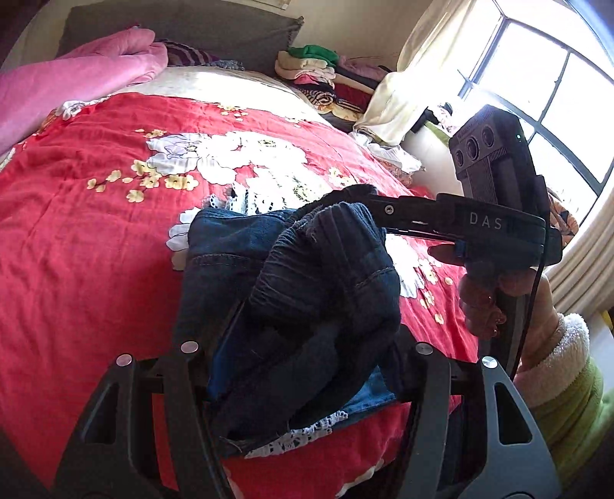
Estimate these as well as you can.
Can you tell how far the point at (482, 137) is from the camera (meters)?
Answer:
I'd estimate 0.123 meters.
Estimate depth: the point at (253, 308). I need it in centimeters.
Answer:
Depth: 9.7 centimeters.
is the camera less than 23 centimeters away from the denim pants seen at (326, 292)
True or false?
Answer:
True
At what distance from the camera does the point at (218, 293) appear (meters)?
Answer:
I'd say 0.124 meters.
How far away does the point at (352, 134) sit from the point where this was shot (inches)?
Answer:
I'd estimate 58.9 inches.
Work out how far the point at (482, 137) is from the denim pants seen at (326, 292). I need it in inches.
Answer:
Just about 6.2 inches.
